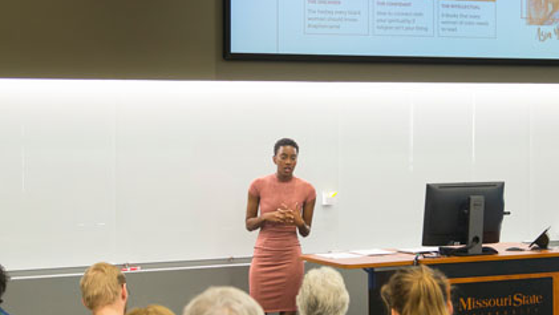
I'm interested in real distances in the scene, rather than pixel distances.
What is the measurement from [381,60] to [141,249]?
2215 millimetres

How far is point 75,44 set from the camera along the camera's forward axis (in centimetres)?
599

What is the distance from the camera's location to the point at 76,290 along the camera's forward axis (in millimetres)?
5923

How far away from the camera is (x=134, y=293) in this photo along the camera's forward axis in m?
6.05

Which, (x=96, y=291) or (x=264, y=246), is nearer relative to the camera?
(x=96, y=291)

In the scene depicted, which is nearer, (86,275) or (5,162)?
(86,275)

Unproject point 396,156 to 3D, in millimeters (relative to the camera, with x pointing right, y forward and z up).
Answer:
(902, 6740, 10)

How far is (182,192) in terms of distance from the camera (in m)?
6.29

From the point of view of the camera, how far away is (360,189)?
6.65 metres

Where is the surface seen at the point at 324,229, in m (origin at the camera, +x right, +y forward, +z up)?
(0.34, 6.56, -0.54)

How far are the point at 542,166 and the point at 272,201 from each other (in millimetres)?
2465

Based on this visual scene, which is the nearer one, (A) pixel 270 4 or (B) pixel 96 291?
(B) pixel 96 291

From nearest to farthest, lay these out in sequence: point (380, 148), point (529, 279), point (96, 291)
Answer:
1. point (96, 291)
2. point (529, 279)
3. point (380, 148)

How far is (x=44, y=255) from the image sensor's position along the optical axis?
599 centimetres

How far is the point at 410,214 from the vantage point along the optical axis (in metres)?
6.77

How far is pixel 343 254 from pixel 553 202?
230cm

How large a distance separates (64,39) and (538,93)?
373cm

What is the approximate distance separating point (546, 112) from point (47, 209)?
3966mm

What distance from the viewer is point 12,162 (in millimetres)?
5978

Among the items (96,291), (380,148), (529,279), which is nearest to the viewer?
(96,291)

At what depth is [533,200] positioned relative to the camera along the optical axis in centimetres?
705

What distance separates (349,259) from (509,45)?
2.49 metres

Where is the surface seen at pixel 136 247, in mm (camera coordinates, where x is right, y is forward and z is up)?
(-995, 6178, -627)
